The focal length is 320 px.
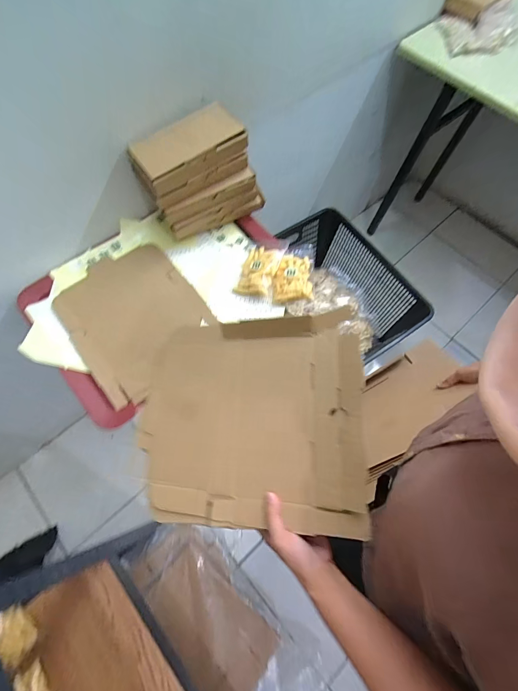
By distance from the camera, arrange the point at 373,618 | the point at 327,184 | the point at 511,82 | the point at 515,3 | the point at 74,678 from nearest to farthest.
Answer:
1. the point at 373,618
2. the point at 74,678
3. the point at 515,3
4. the point at 511,82
5. the point at 327,184

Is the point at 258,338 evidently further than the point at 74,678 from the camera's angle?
No

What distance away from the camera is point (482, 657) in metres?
0.163

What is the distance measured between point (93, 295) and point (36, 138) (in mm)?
281

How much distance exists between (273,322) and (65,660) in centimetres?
72.5

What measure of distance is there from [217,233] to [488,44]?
897mm

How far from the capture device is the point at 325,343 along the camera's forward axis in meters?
0.401

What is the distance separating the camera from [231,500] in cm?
39.0

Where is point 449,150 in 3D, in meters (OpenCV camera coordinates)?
(0.843, -0.861, 1.405)

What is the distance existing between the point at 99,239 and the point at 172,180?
0.252m

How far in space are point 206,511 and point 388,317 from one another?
107.8cm

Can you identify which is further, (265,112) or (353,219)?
(353,219)

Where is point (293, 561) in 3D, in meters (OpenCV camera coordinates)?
(0.037, 0.233, 0.344)

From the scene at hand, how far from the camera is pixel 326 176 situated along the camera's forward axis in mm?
1321

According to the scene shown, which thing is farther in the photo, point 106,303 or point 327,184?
point 327,184

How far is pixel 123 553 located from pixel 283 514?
0.794 metres

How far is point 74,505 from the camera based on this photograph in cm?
112.8

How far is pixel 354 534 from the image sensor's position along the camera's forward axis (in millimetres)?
340

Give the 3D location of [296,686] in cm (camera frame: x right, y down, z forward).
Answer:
(10.0, 91.7, 85.4)

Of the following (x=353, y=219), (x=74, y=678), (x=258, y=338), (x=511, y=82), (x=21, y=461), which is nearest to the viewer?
(x=258, y=338)

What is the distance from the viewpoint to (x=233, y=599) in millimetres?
874

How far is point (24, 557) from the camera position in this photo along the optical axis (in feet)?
2.967

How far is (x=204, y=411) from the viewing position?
1.413 feet
